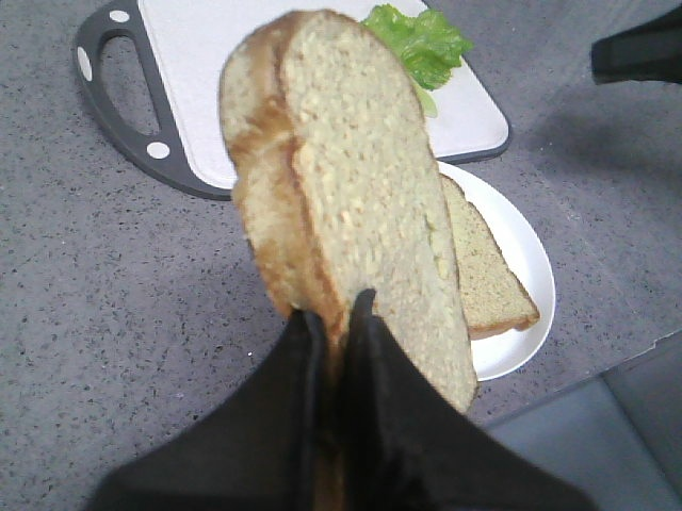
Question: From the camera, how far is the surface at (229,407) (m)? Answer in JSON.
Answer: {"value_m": 0.079}

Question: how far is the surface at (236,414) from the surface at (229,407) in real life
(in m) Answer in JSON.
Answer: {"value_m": 0.003}

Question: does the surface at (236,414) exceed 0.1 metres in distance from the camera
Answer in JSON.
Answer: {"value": false}

